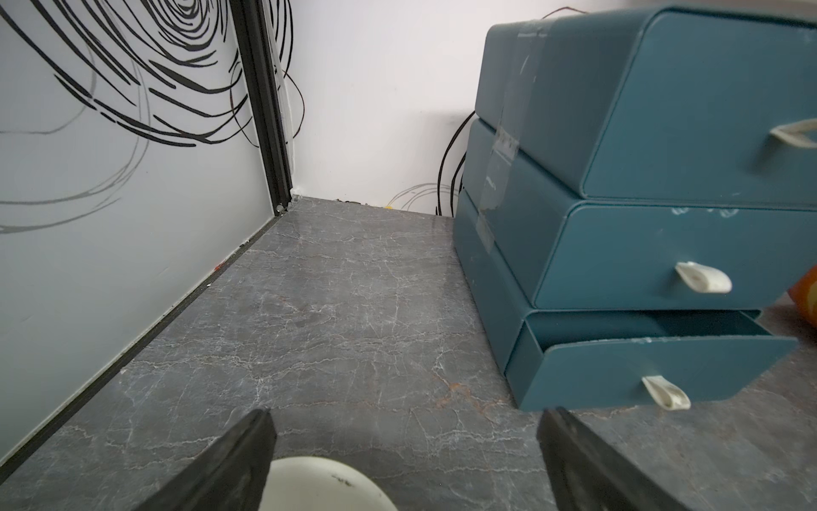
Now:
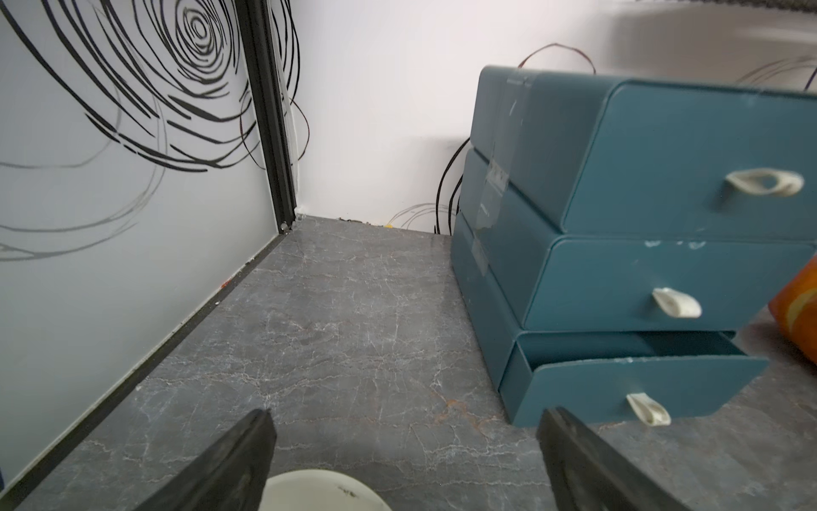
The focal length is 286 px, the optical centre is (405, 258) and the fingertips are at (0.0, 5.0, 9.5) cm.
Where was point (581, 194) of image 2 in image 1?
[605, 152]
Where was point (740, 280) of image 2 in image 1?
[774, 252]
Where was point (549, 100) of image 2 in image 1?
[568, 47]
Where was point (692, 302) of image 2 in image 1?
[721, 276]
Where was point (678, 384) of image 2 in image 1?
[698, 366]
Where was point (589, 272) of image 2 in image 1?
[608, 244]
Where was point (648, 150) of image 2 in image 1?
[685, 97]
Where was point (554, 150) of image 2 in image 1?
[573, 104]
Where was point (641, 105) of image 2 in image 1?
[681, 39]
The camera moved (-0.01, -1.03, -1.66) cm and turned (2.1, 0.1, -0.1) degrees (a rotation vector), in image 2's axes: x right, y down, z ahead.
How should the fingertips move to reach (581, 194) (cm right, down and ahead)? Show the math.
Same point in image 1: (605, 152)
Lens distortion: small
Corrected for the turn = (605, 152) rotated by (-2.1, -0.1, 0.1) degrees = (602, 164)
Shift in y = 164 - 194 = -30 px
Pixels from centre = 164 - 258 = -94 px
Depth = (focal length * move down - pixels from centre * move ahead) / shift = (286 * (-1.03) - (-94) * (-1.66)) / (-30) = (-294.58 - 156.04) / (-30) = -450.62 / (-30) = 15.0 cm
Right of the camera ~ 9.2 cm
Down from the camera ~ -3.1 cm
Offset = (right, down, depth) - fingertips = (9.2, -3.1, 15.0) - (0.0, 5.0, 9.5) = (9.2, -8.1, 5.5) cm
Between the fingers? no
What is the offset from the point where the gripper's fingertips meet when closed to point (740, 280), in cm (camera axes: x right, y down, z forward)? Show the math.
Same point in image 1: (774, 252)
Lens distortion: small
Corrected for the turn = (774, 252) rotated by (-2.1, -0.1, 0.1) degrees = (773, 263)
Shift in x = 773 - 740 = 33 px
Pixels from centre = 773 - 405 = 368 px
Depth = (focal length * move right - pixels from centre * move ahead) / shift = (286 * (-0.01) - 368 * (-1.66)) / 33 = (-2.86 - (-610.88)) / 33 = 608.02 / 33 = 18.4 cm
Right of the camera = (x - centre x) * depth / focal length = (740 - 405) * 18.4 / 286 = 21.6 cm
Down from the camera = (y - centre y) * depth / focal length = (280 - 258) * 18.4 / 286 = 1.4 cm
Offset = (right, down, depth) - fingertips = (21.6, 1.4, 18.4) - (0.0, 5.0, 9.5) = (21.6, -3.6, 8.9) cm
Between the fingers? no
